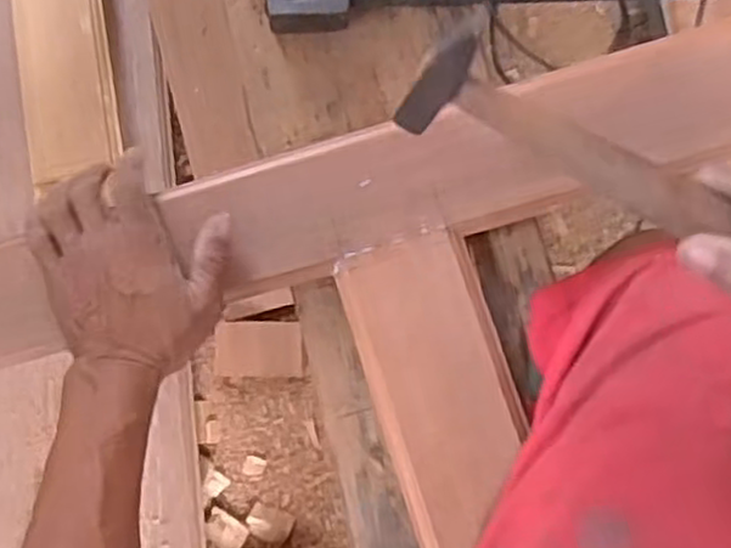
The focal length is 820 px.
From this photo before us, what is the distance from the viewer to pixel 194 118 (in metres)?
0.756

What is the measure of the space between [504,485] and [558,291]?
139mm

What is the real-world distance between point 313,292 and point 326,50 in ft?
0.579

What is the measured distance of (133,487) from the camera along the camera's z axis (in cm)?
47.0

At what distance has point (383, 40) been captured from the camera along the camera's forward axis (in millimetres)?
592

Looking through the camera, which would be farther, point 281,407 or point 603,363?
point 281,407

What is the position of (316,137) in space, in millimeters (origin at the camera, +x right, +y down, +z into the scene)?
(-36, -100, 593)

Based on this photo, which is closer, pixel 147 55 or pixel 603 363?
pixel 603 363

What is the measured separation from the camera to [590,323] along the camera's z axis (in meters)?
0.578

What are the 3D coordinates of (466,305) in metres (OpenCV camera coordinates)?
(0.062, 0.018, 0.564)

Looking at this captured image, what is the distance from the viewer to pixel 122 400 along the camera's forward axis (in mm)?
487

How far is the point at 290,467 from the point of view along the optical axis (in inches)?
29.71

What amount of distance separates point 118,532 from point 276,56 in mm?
337

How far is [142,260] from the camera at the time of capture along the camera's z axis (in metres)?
0.519

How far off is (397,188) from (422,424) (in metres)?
0.153

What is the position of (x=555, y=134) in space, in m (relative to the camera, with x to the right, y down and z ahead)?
(0.092, -0.072, 0.429)

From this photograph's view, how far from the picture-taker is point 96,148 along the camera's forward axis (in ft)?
2.298

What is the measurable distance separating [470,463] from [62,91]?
1.526ft

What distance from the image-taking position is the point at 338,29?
58.7cm

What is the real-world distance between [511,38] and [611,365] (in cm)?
78.9
